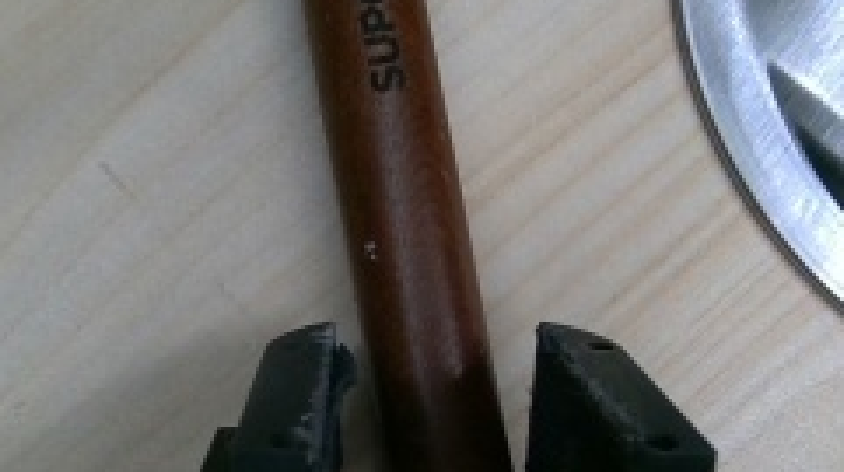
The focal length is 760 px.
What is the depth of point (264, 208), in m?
0.12
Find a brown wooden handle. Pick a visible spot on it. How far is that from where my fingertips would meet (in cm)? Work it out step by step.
Where the fingertips would meet: pixel (436, 390), depth ≈ 11.4 cm
Brown wooden handle: pixel (425, 253), depth ≈ 10.8 cm
Forward = object depth - fingertip depth = 10.8 - 11.4 = -0.6 cm
Right of the fingertips ≈ -0.2 cm
Down from the fingertips ≈ -2.0 cm
Straight-line distance = √(forward² + right² + down²) = √((-0.6)² + (-0.2)² + (-2.0)²) = 2.1 cm
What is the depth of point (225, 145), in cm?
11.9
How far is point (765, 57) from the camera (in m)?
0.12
